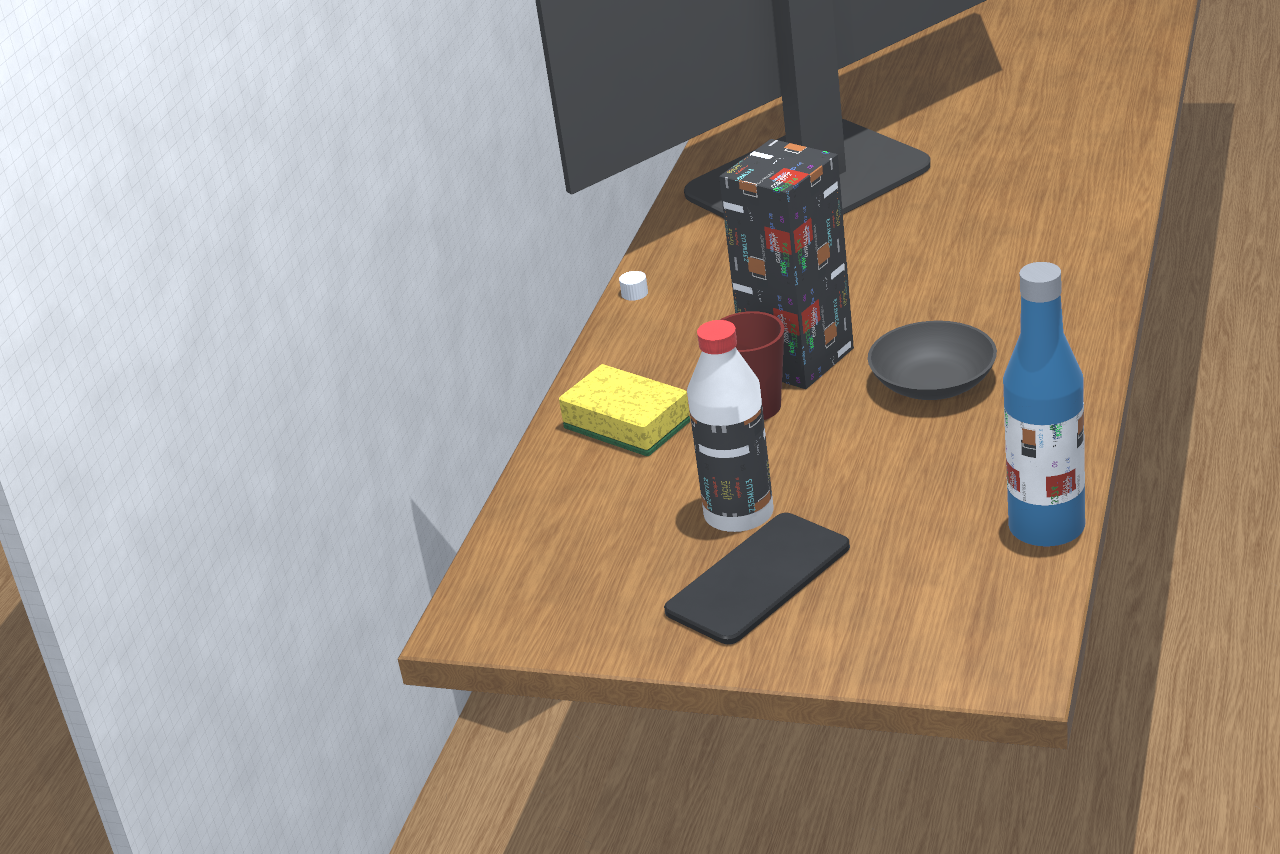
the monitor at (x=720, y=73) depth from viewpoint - 7 ft
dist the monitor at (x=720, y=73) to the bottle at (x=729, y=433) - 2 ft
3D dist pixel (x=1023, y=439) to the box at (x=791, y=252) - 1 ft
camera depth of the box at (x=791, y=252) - 6 ft
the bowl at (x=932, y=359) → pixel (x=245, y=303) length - 2 ft
